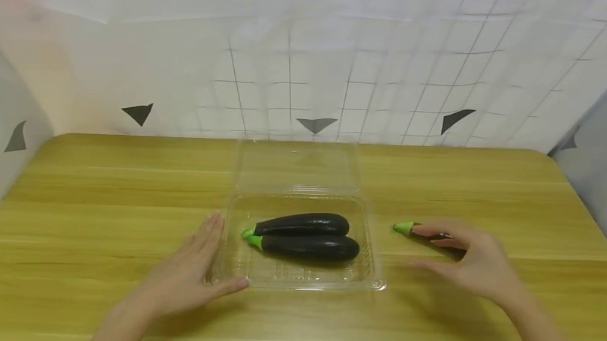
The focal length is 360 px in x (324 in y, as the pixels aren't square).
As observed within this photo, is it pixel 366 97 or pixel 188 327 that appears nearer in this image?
pixel 188 327

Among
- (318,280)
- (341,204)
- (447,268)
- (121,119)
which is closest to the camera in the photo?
(447,268)

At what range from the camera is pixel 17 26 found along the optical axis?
487mm

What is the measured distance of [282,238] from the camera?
0.541 meters

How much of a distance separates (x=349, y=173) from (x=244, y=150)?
208 mm

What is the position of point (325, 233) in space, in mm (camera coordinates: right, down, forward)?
(34, 108, 551)

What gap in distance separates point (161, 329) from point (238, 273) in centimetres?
12.4

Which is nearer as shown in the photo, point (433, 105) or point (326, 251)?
point (326, 251)

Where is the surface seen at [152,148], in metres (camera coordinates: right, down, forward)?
(-0.302, -0.050, 0.707)

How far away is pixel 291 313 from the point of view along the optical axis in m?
0.479

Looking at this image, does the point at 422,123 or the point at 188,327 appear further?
the point at 422,123

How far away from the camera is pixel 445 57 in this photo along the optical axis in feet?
1.865

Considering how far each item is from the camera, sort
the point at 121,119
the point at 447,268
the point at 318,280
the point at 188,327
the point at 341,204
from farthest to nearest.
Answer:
1. the point at 121,119
2. the point at 341,204
3. the point at 318,280
4. the point at 188,327
5. the point at 447,268

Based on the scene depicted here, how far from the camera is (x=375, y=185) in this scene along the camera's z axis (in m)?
0.659

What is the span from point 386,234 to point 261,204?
0.690ft

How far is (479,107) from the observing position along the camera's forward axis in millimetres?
669

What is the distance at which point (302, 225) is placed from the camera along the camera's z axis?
551mm

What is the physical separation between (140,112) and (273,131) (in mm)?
245

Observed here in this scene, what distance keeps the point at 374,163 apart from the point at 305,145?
14.1 centimetres

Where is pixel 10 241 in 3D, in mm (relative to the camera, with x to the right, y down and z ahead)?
(-447, 119, 529)

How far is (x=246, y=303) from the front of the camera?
0.483 meters

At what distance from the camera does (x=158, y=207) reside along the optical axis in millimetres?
603

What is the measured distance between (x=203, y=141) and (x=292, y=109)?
8.36 inches
